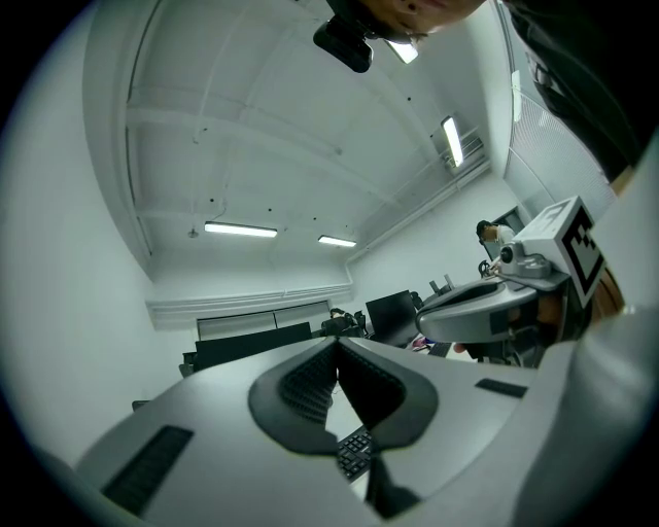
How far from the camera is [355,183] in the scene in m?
2.758

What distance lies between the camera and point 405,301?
1.107m

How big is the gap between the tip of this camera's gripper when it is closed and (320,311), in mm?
4658

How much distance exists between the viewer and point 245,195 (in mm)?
2357

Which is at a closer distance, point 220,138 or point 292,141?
point 220,138

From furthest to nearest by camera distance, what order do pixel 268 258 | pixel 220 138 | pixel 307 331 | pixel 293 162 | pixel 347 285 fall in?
pixel 347 285
pixel 268 258
pixel 293 162
pixel 220 138
pixel 307 331

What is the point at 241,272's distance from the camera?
325.0cm

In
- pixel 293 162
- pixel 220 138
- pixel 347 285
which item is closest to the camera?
pixel 220 138

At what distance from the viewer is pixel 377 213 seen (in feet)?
13.295

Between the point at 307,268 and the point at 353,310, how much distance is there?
2138 mm

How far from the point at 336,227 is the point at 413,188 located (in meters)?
2.259

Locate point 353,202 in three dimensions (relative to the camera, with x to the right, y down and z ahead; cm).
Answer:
(53.2, -139.1, 344.2)

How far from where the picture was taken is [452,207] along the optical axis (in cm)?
294.1

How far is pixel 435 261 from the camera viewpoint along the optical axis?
3279 mm

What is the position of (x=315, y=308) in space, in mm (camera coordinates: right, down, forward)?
(-457, 1397, 4476)

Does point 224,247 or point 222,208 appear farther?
point 224,247

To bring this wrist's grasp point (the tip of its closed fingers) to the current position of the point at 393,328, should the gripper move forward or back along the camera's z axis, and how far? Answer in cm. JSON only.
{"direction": "forward", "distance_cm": 76.1}

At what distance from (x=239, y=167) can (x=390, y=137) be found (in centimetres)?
256.4

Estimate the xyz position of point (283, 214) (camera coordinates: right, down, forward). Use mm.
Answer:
(-987, -987, 3072)

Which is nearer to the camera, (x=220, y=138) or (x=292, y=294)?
(x=220, y=138)

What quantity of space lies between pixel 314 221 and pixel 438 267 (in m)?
3.141

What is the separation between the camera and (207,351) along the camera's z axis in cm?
50.3

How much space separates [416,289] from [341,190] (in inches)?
117.41

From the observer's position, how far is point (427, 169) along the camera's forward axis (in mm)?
2917

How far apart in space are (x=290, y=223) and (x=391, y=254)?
279.2 cm

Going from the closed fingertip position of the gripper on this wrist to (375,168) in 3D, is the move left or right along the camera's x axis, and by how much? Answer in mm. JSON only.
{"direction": "right", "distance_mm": 871}

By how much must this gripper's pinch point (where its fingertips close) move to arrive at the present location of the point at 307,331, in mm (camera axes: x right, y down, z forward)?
(-149, 368, 759)
